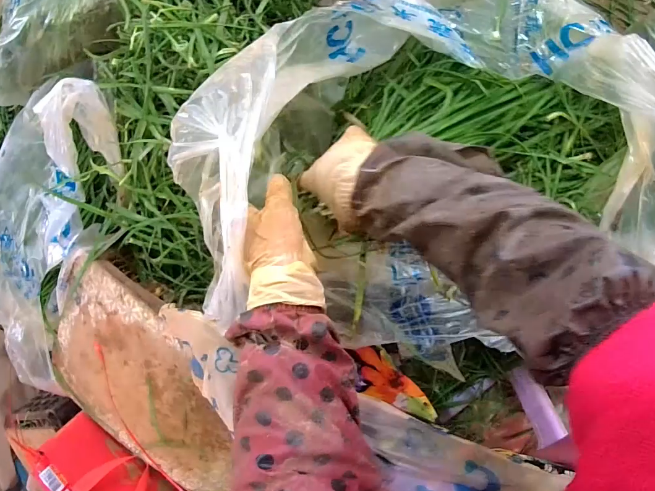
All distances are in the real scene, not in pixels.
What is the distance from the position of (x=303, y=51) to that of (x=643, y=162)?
0.45 meters

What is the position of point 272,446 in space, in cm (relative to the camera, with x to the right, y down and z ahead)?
(-4.0, 12.8, 21.8)

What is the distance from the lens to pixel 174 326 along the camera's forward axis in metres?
0.39

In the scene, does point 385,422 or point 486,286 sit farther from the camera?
point 385,422

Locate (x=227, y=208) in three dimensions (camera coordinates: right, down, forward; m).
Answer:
(-0.075, -0.027, 0.272)

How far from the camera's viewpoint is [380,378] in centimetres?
41.3

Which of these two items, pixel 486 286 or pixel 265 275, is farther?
pixel 265 275

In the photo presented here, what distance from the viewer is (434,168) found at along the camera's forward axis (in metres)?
0.29

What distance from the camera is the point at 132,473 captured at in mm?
550

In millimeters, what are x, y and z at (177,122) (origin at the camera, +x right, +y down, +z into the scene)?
(-128, -99, 286)

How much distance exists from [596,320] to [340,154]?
29.1cm

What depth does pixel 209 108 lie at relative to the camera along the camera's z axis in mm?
267

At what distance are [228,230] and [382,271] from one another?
20.8 cm

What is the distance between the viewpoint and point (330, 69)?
0.41m

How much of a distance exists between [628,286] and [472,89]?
33.3 cm

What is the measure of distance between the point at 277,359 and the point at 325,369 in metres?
0.03

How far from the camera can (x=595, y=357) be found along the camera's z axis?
6.38 inches

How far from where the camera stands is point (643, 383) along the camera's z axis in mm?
126

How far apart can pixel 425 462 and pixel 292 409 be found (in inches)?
5.10

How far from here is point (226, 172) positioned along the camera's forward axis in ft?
0.89
